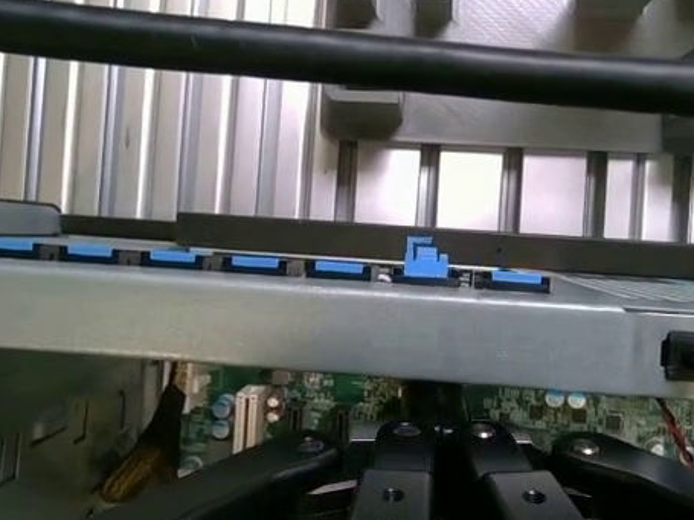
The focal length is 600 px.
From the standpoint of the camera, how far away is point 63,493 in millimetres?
212

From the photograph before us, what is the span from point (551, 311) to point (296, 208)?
0.194 meters

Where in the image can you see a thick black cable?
[356, 52]

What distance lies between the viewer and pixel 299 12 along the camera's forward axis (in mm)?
289

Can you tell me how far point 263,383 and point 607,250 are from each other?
0.543 feet

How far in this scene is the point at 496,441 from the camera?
11.7 centimetres

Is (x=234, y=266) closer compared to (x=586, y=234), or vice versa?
(x=234, y=266)

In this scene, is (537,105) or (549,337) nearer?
(549,337)

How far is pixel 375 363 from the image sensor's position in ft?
0.386

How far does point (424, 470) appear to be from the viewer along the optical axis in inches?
3.96

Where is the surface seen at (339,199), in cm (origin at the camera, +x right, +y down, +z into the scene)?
(-0.3, -3.0, 29.1)

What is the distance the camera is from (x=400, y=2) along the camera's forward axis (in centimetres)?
27.7

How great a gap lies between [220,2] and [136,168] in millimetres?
92

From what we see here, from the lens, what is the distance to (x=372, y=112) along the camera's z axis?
0.853ft

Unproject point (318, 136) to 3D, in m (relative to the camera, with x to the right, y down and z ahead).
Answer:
(-0.014, -0.060, 0.291)

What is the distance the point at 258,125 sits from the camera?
0.968ft

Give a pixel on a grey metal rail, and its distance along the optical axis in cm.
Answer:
(356, 324), 11.8 cm

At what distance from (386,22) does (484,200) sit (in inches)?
3.79

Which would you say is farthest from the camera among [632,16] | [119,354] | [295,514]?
[632,16]
